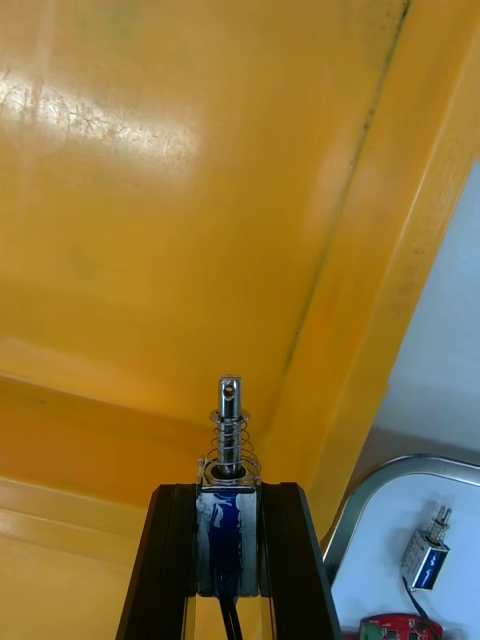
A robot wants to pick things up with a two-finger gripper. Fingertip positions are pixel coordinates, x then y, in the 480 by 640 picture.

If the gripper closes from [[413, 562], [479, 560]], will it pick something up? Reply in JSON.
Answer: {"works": false, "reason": "finger_hits_object"}

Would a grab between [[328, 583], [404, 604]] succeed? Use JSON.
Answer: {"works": false, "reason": "misses"}

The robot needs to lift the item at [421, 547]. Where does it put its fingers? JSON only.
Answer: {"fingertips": [[396, 536], [453, 550]]}

